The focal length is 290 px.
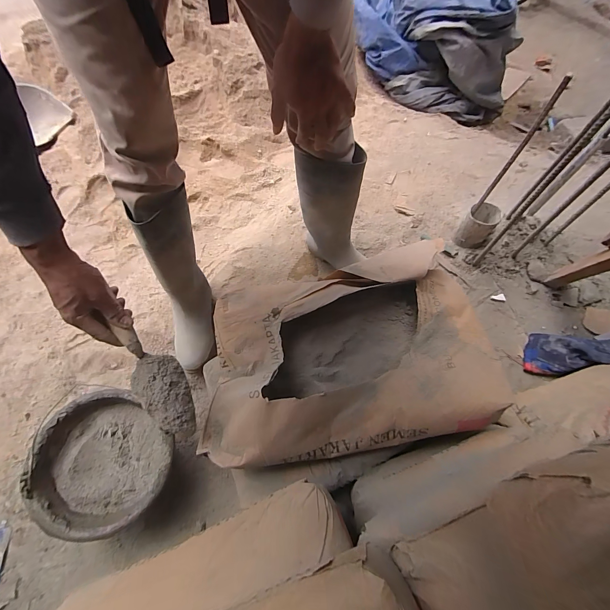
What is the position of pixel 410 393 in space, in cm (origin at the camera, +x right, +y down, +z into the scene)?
(20.1, 16.8, 56.1)

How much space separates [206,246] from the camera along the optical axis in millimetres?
1002

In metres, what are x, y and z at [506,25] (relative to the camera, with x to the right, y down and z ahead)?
(0.796, -1.103, 1.162)

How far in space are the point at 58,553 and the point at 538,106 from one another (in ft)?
9.361

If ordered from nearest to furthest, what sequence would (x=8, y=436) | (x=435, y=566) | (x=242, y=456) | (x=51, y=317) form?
(x=435, y=566)
(x=242, y=456)
(x=8, y=436)
(x=51, y=317)

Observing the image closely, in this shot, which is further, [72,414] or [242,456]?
[72,414]

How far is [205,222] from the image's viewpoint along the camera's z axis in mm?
1063

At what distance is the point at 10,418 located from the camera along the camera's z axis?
0.735 metres

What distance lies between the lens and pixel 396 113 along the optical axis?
1.268 meters

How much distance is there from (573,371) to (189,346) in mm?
987

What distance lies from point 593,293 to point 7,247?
6.314ft

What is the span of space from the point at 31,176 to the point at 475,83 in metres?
1.571

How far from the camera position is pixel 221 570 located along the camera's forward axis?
370mm

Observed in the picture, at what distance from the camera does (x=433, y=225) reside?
40.21 inches

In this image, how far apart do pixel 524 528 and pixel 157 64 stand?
64.5 cm

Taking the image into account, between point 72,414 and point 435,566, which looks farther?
point 72,414

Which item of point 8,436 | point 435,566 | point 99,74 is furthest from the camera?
point 8,436

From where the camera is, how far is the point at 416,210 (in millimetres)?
1048

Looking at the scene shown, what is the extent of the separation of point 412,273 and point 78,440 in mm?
775

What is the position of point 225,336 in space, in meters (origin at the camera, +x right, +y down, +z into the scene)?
(-0.171, 0.067, 0.630)

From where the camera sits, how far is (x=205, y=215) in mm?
1076

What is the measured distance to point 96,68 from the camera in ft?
1.266
